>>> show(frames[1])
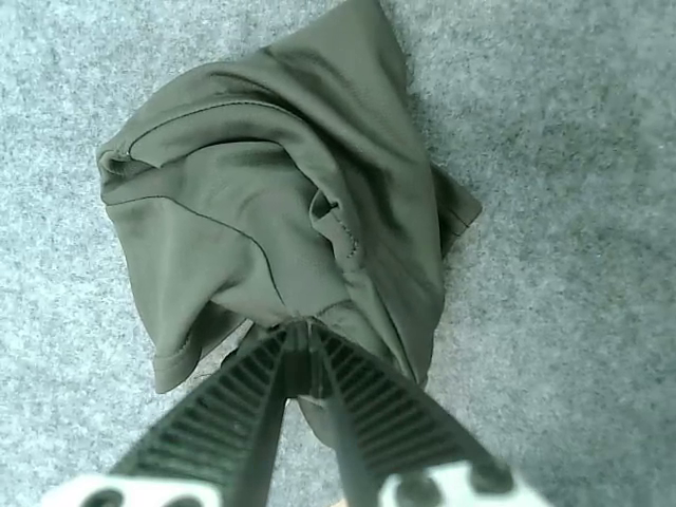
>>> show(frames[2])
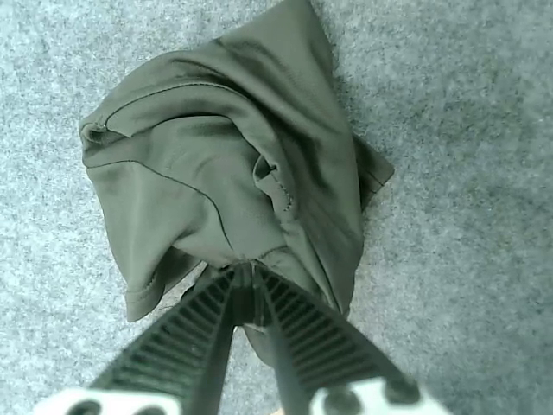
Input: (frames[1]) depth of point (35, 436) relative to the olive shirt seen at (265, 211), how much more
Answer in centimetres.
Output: 8.0
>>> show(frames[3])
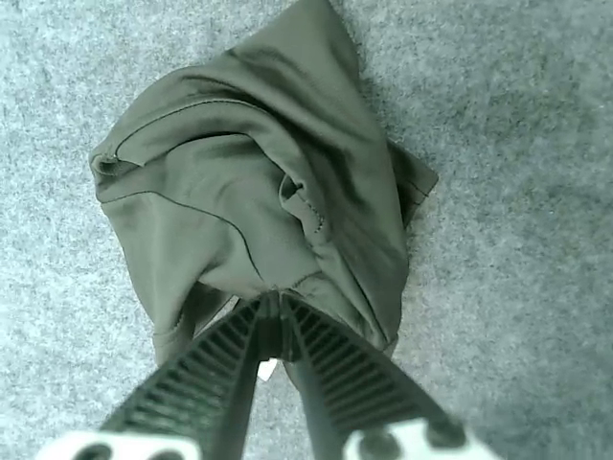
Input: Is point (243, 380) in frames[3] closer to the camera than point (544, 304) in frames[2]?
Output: Yes.
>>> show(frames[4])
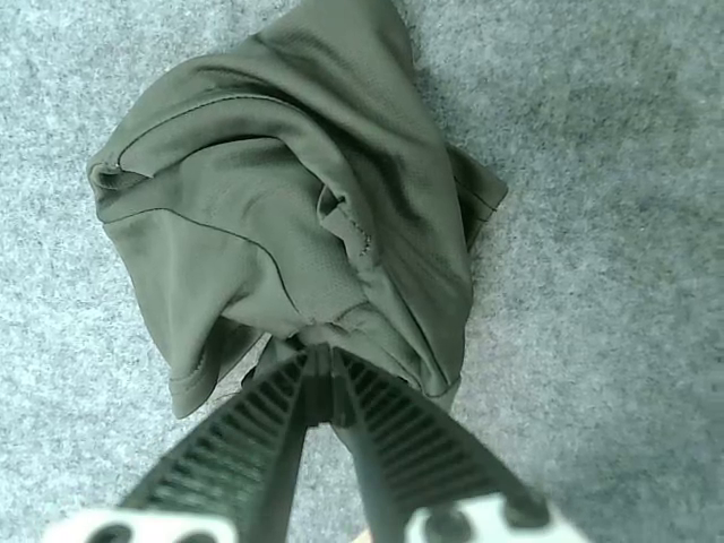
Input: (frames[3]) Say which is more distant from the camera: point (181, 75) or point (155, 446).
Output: point (181, 75)
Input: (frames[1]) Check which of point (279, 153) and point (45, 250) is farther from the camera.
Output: point (45, 250)
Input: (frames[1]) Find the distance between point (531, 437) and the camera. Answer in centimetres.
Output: 25.4
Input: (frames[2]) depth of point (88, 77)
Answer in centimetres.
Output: 23.6
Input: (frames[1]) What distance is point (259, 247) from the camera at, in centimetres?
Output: 20.0
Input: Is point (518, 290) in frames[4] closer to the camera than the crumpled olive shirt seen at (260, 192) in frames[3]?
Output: No.
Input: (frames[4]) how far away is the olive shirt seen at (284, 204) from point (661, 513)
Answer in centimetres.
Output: 22.7
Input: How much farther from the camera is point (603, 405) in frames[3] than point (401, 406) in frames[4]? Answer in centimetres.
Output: 13.4
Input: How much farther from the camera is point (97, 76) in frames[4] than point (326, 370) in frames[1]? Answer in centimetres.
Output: 12.0
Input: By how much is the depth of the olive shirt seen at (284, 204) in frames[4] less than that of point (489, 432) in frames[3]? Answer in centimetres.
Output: 5.4
